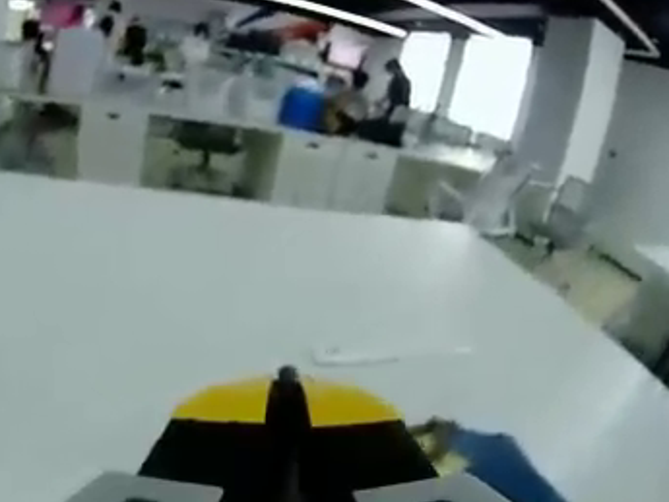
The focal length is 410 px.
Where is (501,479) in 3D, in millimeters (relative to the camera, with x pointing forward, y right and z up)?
(410, 206, -277)

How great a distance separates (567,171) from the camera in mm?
3863

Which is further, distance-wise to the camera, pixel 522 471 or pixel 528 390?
pixel 528 390

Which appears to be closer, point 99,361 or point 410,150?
point 99,361

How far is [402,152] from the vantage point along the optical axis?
2.667 m

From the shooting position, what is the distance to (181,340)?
0.513 meters

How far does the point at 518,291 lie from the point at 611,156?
469.8 cm

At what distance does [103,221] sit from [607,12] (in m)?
4.807

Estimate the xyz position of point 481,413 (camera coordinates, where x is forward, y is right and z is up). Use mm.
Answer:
(527, 213, -233)

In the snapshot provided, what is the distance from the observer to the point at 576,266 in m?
4.027

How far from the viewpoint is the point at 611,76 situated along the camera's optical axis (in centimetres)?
356.2

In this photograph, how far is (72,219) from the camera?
695 mm

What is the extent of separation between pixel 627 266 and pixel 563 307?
4.380 meters

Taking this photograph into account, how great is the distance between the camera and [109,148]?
1995 mm

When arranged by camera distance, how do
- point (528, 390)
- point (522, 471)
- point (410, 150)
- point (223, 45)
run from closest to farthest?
1. point (522, 471)
2. point (528, 390)
3. point (410, 150)
4. point (223, 45)

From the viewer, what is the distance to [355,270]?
33.53 inches

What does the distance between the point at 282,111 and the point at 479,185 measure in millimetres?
1364

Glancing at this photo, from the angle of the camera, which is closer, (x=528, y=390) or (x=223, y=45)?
(x=528, y=390)

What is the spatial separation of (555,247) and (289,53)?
492.7 cm

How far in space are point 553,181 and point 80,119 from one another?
4.283 meters

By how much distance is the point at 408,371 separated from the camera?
58.5 cm

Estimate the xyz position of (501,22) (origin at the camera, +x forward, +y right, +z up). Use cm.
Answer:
(533.4, 273.7, 343.8)

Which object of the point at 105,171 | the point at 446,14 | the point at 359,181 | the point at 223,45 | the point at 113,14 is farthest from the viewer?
the point at 223,45
